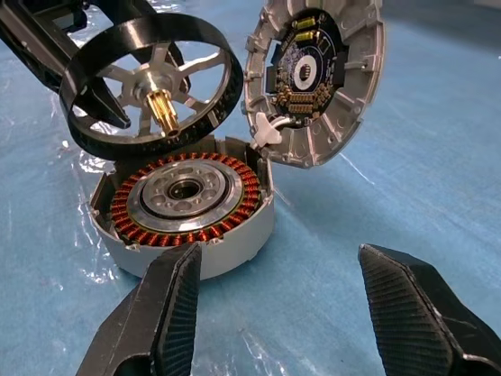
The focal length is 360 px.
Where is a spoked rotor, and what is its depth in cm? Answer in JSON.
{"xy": [150, 87], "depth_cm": 15.4}
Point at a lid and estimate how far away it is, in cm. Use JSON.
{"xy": [304, 104], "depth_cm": 18.3}
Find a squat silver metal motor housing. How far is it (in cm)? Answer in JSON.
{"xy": [290, 137], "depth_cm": 18.9}
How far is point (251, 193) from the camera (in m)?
0.18
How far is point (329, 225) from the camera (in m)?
0.21
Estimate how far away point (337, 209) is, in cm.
21.6
